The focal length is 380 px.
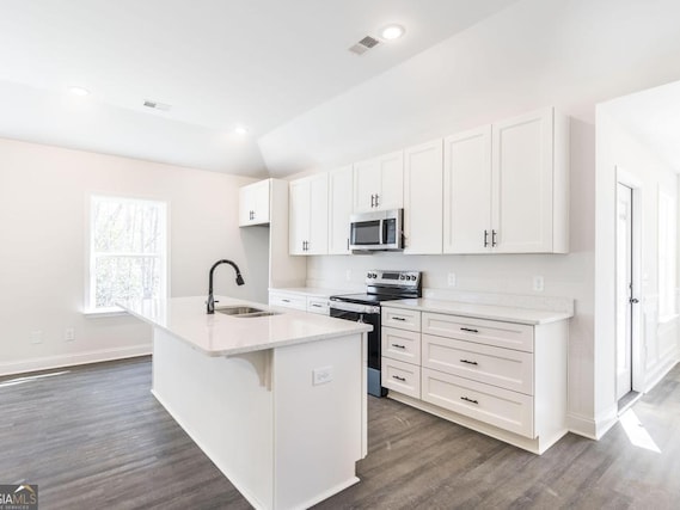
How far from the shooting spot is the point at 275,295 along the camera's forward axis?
202 inches

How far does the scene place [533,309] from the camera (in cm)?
296

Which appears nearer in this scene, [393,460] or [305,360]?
[305,360]

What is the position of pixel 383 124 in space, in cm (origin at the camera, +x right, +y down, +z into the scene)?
(45, -136, 399)

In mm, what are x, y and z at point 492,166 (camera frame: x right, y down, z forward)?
(1181, -682, 2944)

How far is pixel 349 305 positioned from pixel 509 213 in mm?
1670

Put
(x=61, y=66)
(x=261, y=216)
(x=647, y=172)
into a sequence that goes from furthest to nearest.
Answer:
(x=261, y=216) > (x=647, y=172) > (x=61, y=66)

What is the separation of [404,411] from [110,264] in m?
4.00

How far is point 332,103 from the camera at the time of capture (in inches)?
153

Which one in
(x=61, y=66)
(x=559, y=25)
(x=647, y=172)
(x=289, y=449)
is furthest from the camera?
(x=647, y=172)

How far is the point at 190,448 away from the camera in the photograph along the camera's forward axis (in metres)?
2.57

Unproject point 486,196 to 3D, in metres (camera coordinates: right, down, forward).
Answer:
(1.15, -0.46, 2.99)

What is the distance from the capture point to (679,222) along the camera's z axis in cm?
471

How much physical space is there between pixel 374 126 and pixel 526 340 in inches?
103

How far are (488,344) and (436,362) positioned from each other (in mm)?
479

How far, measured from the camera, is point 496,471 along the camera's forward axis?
231 cm

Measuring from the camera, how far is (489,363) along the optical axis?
2678 mm

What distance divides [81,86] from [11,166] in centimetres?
155

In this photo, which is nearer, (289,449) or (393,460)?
(289,449)

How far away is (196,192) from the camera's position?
5.49 meters

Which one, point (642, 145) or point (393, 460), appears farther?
point (642, 145)

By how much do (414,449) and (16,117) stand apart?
4821 millimetres

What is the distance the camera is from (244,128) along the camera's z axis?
4.68 meters
